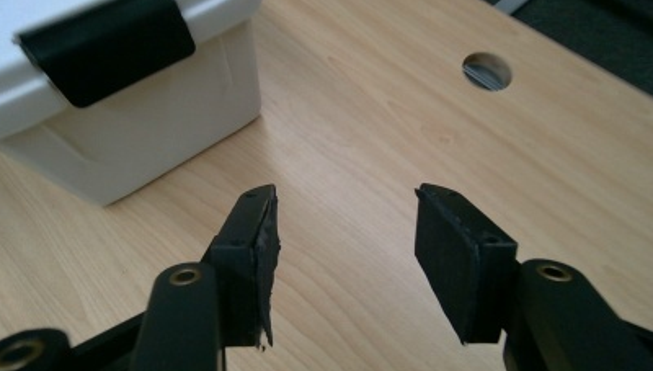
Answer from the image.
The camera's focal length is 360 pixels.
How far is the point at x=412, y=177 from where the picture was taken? 11.7 in.
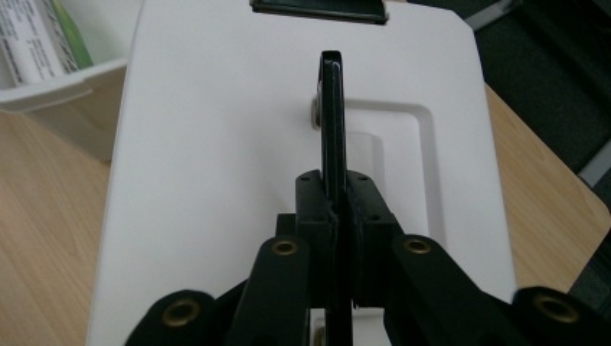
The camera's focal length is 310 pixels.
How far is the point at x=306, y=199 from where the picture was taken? 3.5 in.
